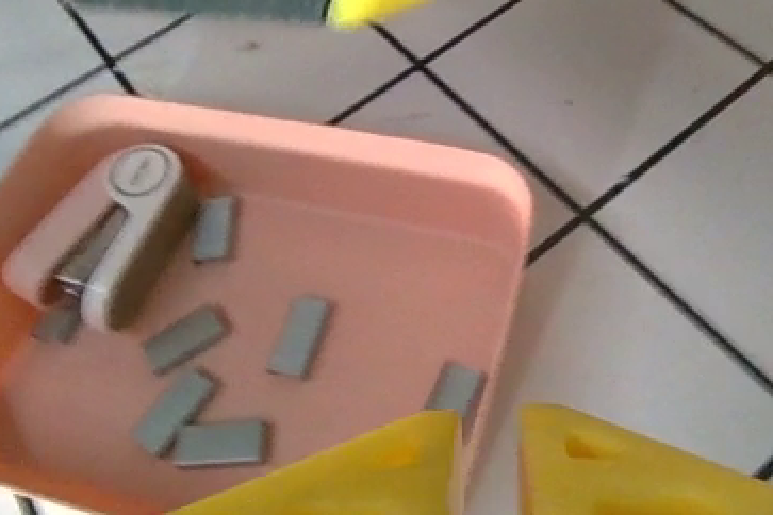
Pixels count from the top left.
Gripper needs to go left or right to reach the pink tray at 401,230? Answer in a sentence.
In the photo, the pink tray at 401,230 is found to the left of the gripper.
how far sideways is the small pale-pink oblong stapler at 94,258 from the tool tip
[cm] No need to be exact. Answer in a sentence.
Taken left-right from the claw, the small pale-pink oblong stapler at 94,258 is located 13 centimeters to the left.
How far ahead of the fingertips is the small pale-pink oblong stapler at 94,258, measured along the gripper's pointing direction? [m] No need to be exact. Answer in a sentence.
The forward offset of the small pale-pink oblong stapler at 94,258 from the gripper's fingertips along the tool axis is 0.17 meters.
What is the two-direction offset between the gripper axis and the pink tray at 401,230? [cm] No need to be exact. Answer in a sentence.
The in-plane displacement from the gripper axis to the pink tray at 401,230 amounts to 3 centimeters to the left and 9 centimeters down.
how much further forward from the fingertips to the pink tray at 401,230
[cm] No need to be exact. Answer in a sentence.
The approach depth from the fingertips to the pink tray at 401,230 is about 19 centimeters.
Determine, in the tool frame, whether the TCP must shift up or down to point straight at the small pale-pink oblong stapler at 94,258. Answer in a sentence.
In the gripper frame, the vertical direction toward the small pale-pink oblong stapler at 94,258 is down.
